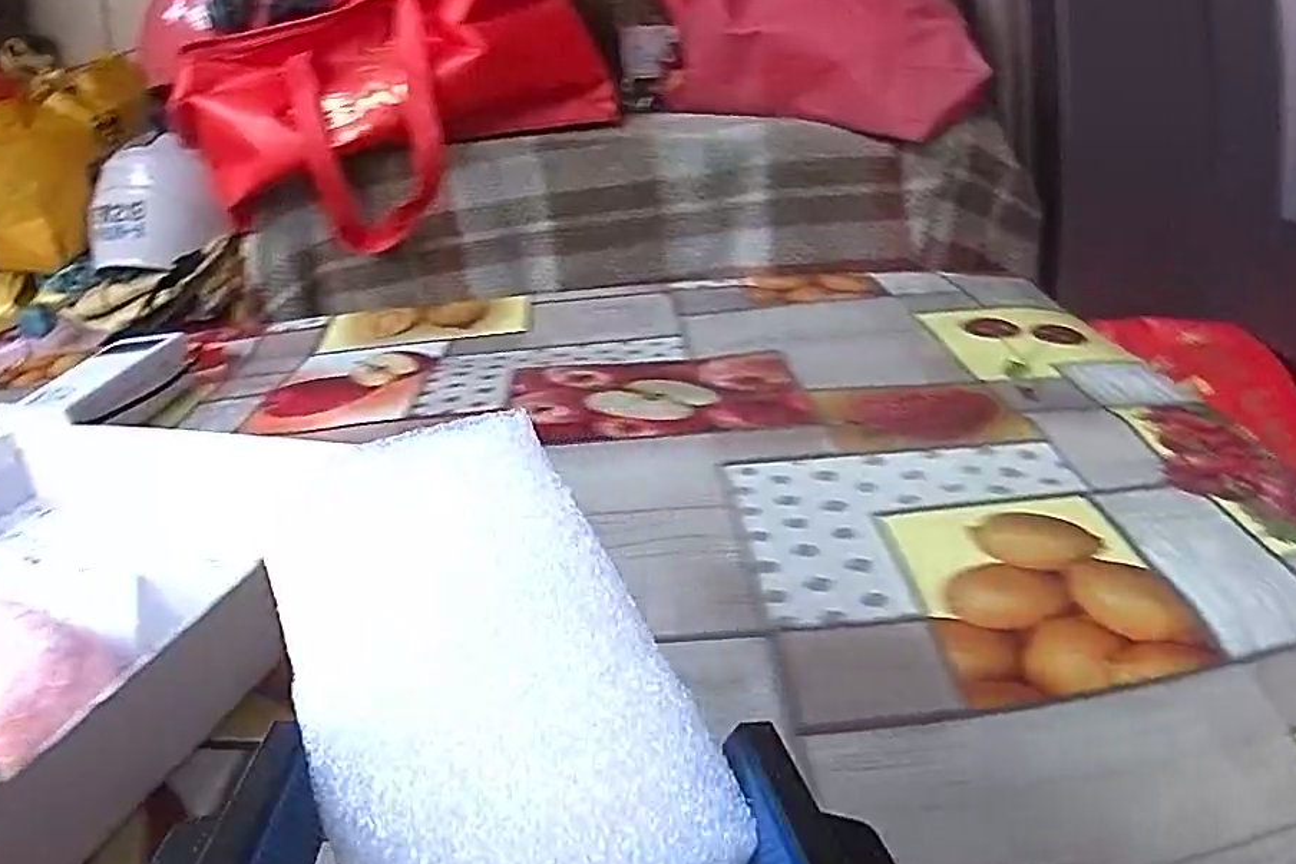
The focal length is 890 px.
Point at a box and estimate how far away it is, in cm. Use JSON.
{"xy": [169, 513], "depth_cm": 38.5}
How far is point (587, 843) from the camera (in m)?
0.099
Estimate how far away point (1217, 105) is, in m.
0.569
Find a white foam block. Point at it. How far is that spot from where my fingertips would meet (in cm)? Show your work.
Where the fingertips would meet: at (530, 754), depth ≈ 12.9 cm
White foam block: at (528, 797), depth ≈ 10.3 cm
Ahead = object depth − fingertip depth = 10.3 − 12.9 = -2.6 cm
Right of the fingertips ≈ -0.1 cm
Down from the fingertips ≈ -0.2 cm
Total distance = √(ahead² + right² + down²) = √((-2.6)² + (-0.1)² + (-0.2)²) = 2.6 cm
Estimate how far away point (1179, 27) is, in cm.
55.3
